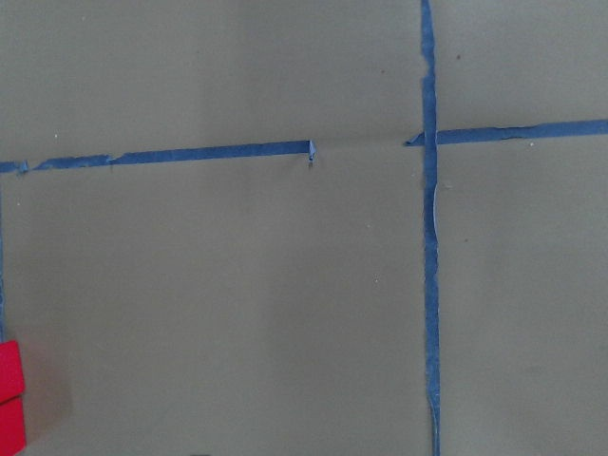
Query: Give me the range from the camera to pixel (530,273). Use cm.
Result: 31.7 centimeters
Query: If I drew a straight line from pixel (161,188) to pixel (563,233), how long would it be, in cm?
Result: 31.7 centimeters
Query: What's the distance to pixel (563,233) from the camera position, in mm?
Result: 311 millimeters
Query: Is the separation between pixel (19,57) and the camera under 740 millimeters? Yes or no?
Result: Yes
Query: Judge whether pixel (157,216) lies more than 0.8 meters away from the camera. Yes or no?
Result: No
